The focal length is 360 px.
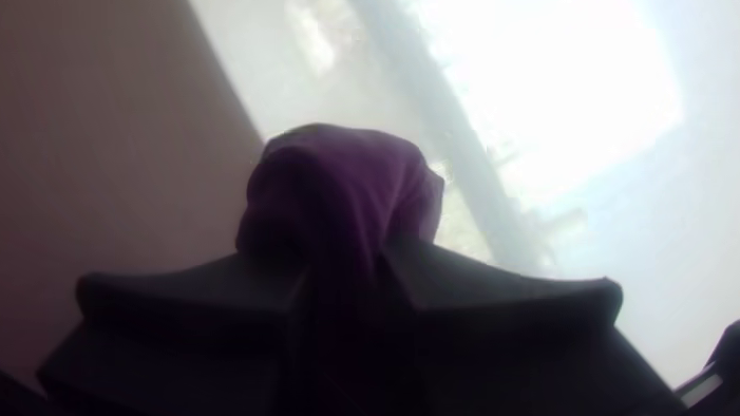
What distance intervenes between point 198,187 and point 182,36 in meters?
0.17

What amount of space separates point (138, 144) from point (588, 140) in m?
0.53

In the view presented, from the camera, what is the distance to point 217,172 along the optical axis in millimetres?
303

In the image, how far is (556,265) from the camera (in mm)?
516

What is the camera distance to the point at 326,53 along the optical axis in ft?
1.54

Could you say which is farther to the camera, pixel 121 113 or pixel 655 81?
pixel 655 81

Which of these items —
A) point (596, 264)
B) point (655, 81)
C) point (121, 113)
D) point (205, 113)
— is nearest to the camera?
point (121, 113)

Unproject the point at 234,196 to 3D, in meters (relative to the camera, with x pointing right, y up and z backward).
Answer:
(-0.121, 0.007, -0.313)

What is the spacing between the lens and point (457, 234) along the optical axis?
531 mm

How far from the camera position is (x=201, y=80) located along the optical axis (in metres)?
0.32

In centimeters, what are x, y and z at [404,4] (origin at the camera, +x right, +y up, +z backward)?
(4.9, 26.7, -42.5)

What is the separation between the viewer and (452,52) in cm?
43.7

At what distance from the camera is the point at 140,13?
0.27 m

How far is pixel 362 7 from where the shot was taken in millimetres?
437

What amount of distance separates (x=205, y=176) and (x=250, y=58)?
0.938 ft

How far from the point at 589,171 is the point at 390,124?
0.985ft

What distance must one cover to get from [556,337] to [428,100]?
45.9 cm

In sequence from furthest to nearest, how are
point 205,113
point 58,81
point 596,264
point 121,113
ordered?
point 596,264
point 205,113
point 121,113
point 58,81

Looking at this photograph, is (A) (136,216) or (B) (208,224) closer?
(A) (136,216)

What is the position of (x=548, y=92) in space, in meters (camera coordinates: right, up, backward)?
(0.243, 0.145, -0.429)

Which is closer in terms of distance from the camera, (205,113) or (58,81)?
(58,81)

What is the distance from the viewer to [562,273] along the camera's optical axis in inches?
20.46

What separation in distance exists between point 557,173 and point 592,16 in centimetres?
22.7
